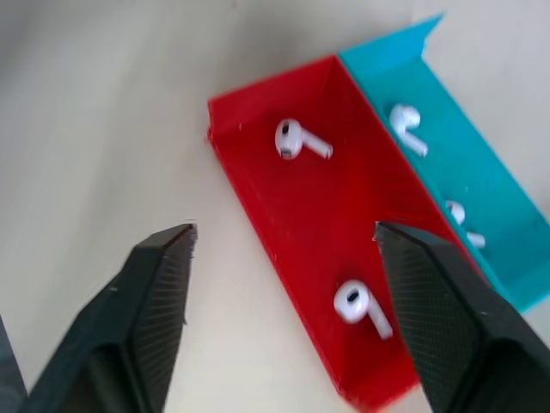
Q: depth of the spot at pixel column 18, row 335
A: 16.2 centimeters.
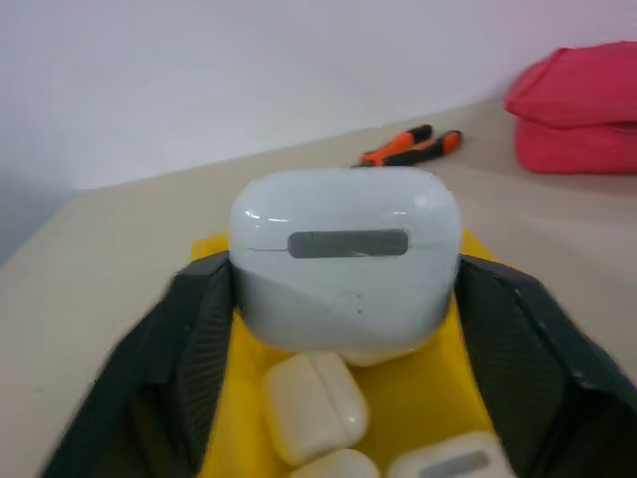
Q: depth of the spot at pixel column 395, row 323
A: 9.0 centimeters.
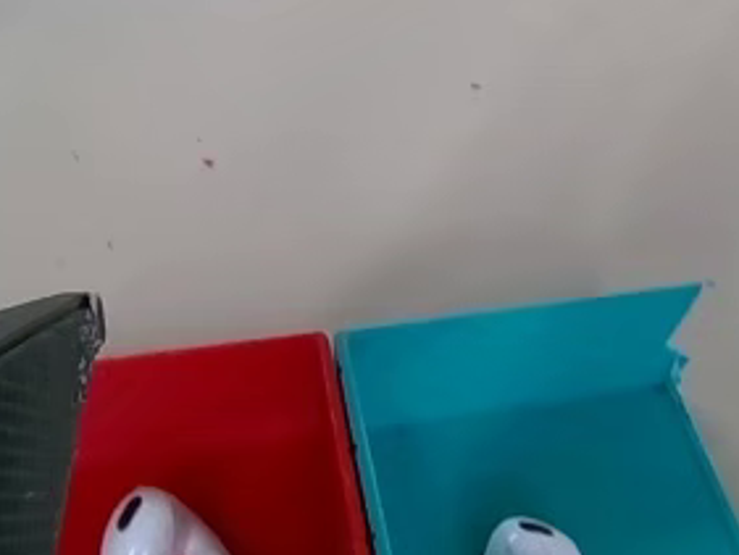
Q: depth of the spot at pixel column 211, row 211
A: 26.5 centimeters.
